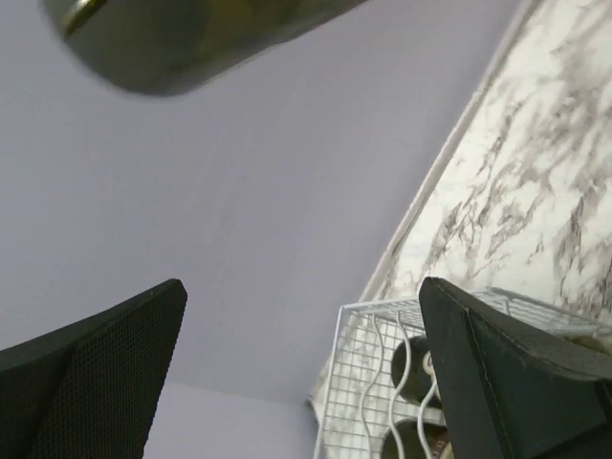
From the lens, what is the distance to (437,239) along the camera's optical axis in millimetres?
569

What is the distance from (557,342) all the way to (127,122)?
550mm

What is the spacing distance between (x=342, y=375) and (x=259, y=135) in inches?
15.78

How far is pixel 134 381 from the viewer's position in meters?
0.110

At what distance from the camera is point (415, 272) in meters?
0.590

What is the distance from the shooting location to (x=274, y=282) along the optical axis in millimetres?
669

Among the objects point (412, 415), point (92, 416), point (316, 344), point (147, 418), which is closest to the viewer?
point (92, 416)

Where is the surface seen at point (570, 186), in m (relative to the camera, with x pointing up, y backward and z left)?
(0.043, -0.403, -0.266)

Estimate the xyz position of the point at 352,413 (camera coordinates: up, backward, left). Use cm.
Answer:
(-27.7, -61.6, -7.0)

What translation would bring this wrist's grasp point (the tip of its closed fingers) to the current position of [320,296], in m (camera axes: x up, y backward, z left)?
(-0.093, -0.550, -0.027)

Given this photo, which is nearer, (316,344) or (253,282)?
(253,282)

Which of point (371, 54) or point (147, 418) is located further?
point (371, 54)

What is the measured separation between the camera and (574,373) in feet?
0.208

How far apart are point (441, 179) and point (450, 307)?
1.715 ft

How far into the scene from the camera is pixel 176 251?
614mm

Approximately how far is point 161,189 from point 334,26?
31.5 centimetres

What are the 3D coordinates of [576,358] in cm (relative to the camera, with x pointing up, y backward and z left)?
(-2.4, -7.4, -5.0)

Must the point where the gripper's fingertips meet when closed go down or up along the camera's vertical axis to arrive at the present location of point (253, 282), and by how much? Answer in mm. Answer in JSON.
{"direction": "down", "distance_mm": 64}

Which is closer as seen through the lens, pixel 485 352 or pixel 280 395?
pixel 485 352

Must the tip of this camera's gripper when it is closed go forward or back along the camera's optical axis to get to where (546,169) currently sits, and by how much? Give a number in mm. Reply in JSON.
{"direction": "forward", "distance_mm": 287}

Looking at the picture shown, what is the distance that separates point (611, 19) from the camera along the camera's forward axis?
0.422m

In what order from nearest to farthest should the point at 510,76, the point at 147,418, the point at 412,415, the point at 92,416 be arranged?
the point at 92,416 < the point at 147,418 < the point at 412,415 < the point at 510,76

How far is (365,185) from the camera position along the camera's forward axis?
633 mm

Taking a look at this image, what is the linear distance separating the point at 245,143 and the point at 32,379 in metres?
0.521

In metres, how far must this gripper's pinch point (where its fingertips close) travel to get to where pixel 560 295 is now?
0.331

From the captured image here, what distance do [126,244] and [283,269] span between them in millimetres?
232

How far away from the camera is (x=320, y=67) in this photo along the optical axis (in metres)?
0.552
